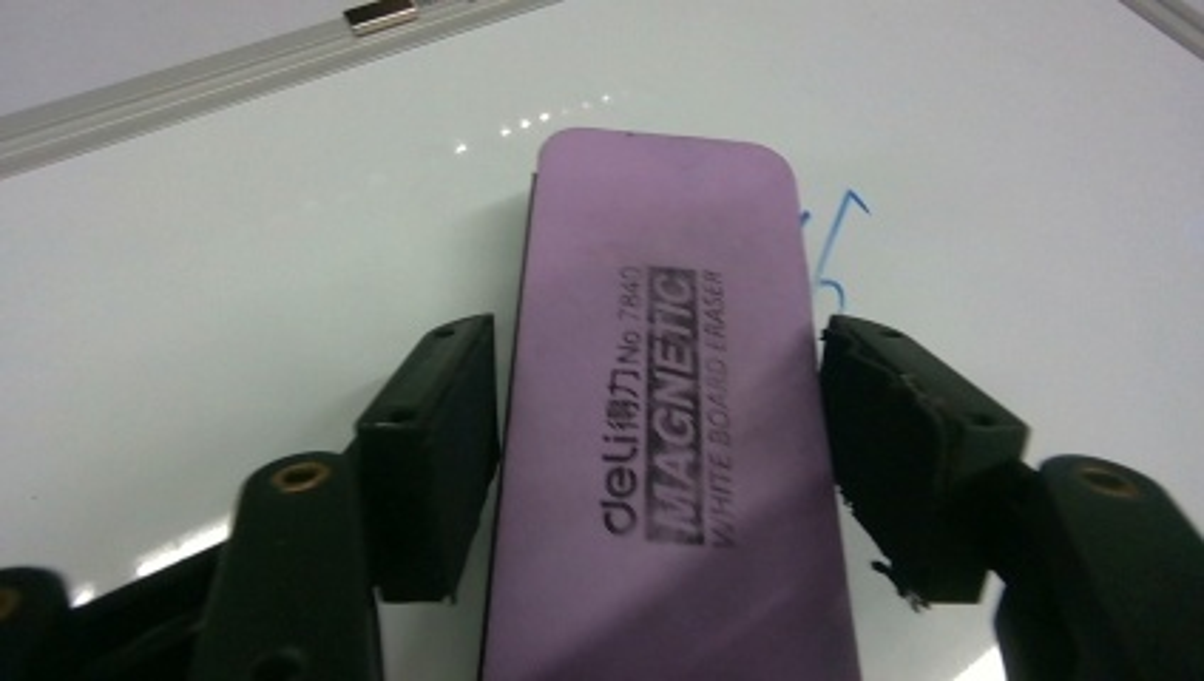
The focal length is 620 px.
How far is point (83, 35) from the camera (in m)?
0.168
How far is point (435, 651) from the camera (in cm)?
10.1
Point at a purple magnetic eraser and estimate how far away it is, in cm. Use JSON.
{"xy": [665, 580], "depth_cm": 7.5}
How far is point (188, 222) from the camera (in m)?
0.133
